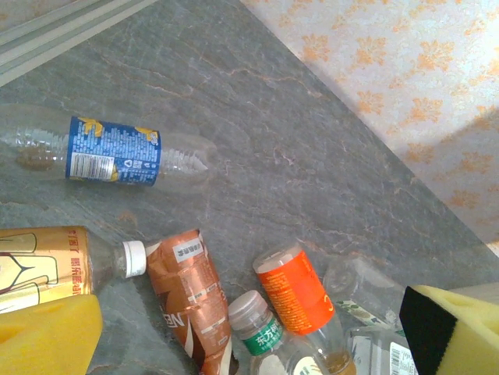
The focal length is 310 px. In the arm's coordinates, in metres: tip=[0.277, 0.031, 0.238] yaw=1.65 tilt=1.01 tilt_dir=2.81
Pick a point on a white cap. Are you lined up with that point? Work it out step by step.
White cap: at (134, 248)
Going straight down, the gripper lands at: (114, 321)
Offset right in the picture ≈ -0.002 m
Offset up in the picture ≈ 0.056 m
Picture right, in the arm's axes = (cos(yaw), sin(yaw)) = (cos(1.65), sin(1.65)) = (-0.079, 0.997)
Picture up, in the arm's axes = (-sin(yaw), cos(yaw)) = (-0.997, -0.079)
Move = offset right × picture right + offset up × picture up = -0.002 × (-0.079, 0.997) + 0.056 × (-0.997, -0.079) = (-0.056, -0.006) m
New position = tip + move = (0.277, 0.031) + (-0.056, -0.006) = (0.221, 0.025) m
Length of the move = √((-0.056)² + (-0.006)²) = 0.056 m
Lined up (within 0.02 m)? 0.056 ≥ 0.02, so no
